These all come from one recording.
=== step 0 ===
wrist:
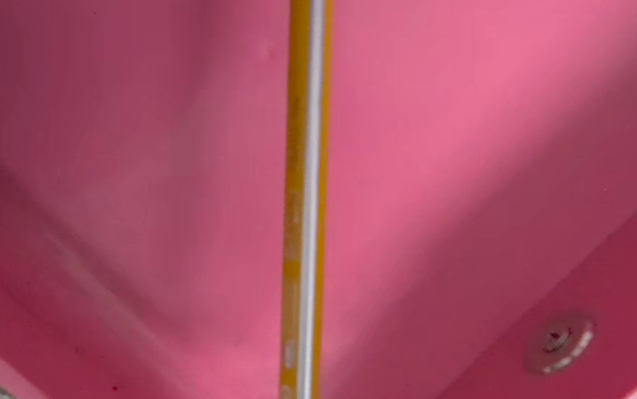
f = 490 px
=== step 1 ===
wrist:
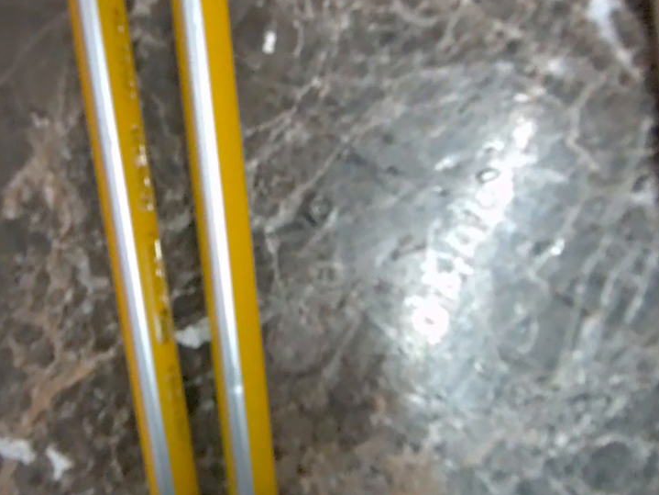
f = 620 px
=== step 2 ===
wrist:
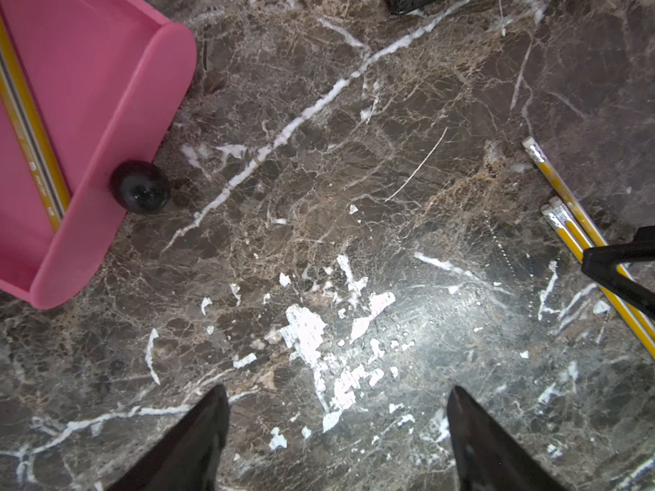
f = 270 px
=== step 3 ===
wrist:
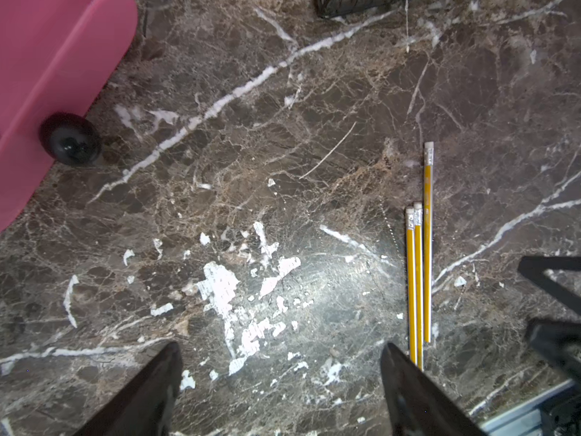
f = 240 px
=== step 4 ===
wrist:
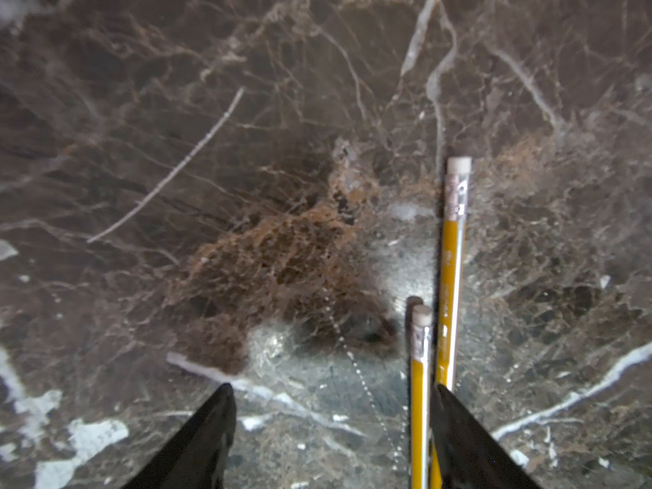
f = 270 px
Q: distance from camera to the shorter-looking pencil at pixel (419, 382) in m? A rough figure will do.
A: 0.11
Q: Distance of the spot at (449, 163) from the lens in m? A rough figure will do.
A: 0.09
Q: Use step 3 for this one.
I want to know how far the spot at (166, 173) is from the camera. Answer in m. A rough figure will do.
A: 0.19
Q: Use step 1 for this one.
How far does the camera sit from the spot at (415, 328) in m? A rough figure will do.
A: 0.09
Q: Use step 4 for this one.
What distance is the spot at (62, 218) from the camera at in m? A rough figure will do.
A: 0.09
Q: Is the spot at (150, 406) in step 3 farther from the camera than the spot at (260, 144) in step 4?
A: nope
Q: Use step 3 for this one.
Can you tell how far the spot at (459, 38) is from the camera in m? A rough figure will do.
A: 0.22
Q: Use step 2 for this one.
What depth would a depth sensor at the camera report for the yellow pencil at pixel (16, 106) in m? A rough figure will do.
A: 0.17
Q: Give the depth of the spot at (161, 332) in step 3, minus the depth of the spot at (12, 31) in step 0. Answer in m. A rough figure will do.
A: 0.09
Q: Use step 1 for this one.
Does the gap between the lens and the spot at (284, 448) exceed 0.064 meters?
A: yep
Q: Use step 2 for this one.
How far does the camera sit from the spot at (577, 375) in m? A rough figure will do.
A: 0.23
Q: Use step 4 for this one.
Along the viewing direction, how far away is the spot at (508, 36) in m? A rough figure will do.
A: 0.09
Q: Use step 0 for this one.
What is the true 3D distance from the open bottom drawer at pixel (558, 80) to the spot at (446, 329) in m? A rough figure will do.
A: 0.06
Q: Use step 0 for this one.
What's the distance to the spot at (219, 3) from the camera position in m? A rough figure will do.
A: 0.12
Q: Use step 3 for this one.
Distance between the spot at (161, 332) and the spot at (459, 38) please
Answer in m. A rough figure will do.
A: 0.35
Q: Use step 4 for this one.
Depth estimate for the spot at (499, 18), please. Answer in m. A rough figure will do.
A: 0.08
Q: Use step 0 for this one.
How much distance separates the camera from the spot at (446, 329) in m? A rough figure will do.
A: 0.12
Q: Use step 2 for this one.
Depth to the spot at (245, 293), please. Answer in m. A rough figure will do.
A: 0.21
